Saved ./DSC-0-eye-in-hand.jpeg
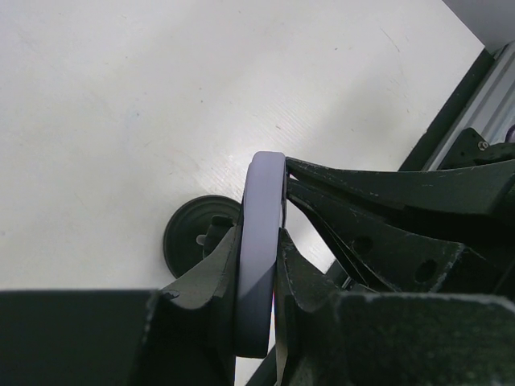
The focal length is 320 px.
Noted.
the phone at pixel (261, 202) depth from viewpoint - 11.4 centimetres
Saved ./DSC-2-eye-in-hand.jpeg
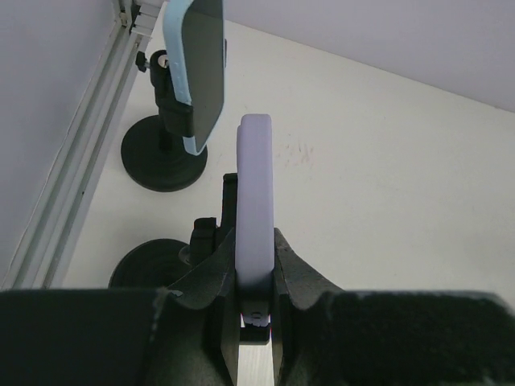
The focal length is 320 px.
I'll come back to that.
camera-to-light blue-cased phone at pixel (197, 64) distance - 22.9 centimetres
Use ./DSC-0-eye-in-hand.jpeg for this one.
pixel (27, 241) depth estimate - 31.5 centimetres
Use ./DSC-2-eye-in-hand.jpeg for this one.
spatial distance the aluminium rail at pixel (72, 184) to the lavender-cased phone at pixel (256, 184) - 38.0 centimetres
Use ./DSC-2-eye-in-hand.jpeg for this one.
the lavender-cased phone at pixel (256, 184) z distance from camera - 11.3 centimetres
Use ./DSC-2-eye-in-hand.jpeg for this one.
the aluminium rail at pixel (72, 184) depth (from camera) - 40.7 centimetres
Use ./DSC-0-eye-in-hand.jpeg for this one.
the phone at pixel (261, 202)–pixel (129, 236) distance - 26.7 centimetres
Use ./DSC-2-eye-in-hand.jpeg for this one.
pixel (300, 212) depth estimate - 45.3 centimetres
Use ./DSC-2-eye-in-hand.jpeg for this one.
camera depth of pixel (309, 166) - 48.6 centimetres
